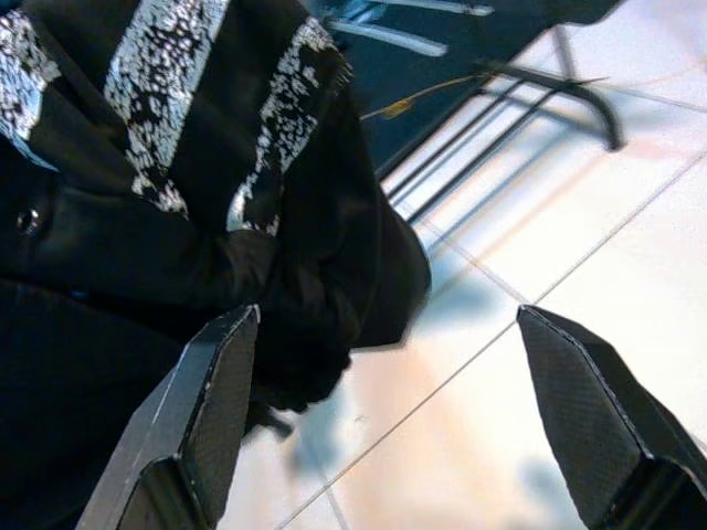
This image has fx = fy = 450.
<question>How far away from the viewer does point x=678, y=490 sit? No need to be exact.</question>
<answer>approximately 0.07 meters</answer>
<question>What's the depth to point x=583, y=379? No need to be exact.</question>
<answer>approximately 0.08 meters</answer>
<question>Could you estimate how far point x=654, y=434 is from the camera? No need to be exact.</question>
<answer>approximately 0.07 meters</answer>
<question>What's the z-distance of point x=453, y=368 from the camera? No need to be exact.</question>
<answer>approximately 0.85 meters</answer>
<question>Let me know the depth of point x=620, y=460. No need to be exact.</question>
<answer>approximately 0.07 meters</answer>
